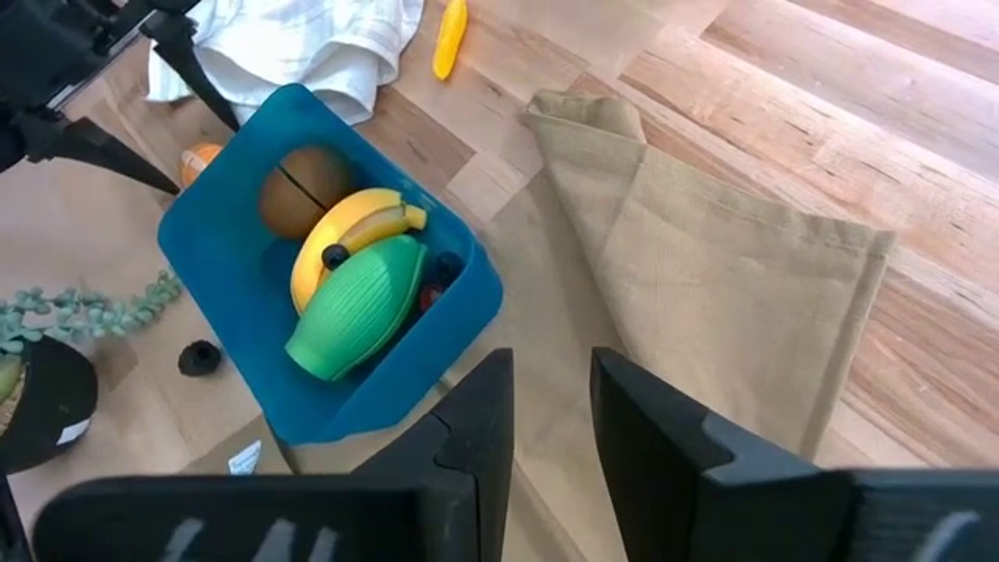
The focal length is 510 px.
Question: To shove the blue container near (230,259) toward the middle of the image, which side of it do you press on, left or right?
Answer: left

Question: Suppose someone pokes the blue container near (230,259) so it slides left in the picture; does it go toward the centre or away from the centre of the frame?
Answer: away from the centre

